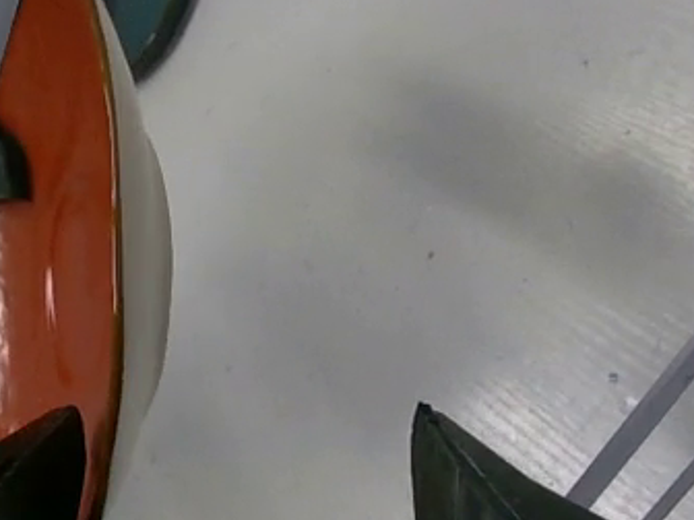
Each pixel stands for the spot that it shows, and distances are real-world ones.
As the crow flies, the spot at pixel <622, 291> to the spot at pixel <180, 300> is 273 mm.
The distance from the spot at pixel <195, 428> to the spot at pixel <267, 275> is 99 mm.
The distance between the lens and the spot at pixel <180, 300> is 485 mm.
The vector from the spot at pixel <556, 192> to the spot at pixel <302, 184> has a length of 147 mm.
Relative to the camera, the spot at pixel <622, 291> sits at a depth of 297 mm.
